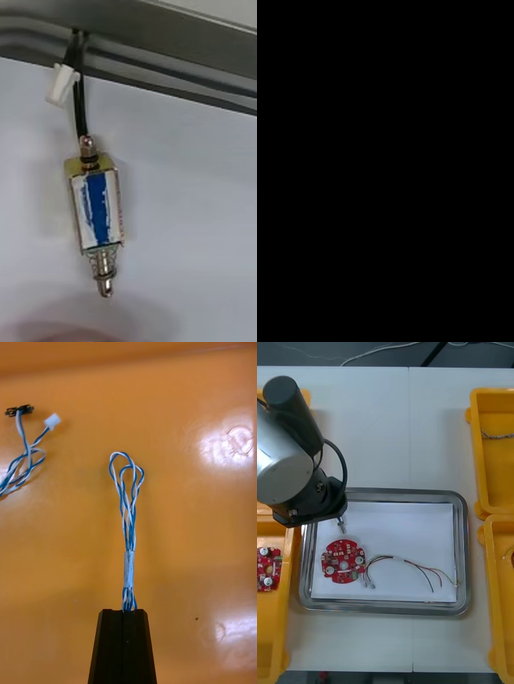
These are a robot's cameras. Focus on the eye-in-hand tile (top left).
From the lens, point (150, 164) is about 7 in away.
The depth of point (130, 166) is 7 in.
The depth of point (218, 238) is 8 in.
In this image, the depth of point (78, 307) is roughly 8 in.
Of point (203, 31) and point (66, 128), the one with the larger depth is point (66, 128).
The camera sees point (3, 155) at a depth of 7 in.
The direct distance between point (150, 164) and point (203, 31) works out to 2 in.
